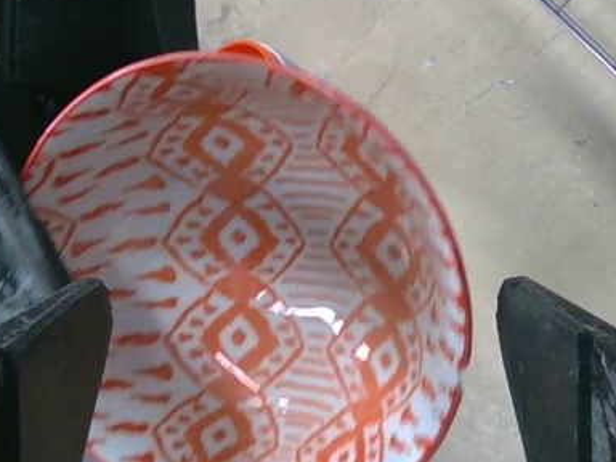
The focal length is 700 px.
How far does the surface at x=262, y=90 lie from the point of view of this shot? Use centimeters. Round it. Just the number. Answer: 17
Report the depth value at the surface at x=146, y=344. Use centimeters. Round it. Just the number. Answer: 20
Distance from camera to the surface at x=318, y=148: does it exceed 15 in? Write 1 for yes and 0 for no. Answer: 0
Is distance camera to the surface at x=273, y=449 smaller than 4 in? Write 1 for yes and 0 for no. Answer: 0
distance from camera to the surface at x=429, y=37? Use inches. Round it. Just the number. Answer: 15
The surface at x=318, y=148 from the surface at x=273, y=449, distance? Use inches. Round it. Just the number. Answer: 3
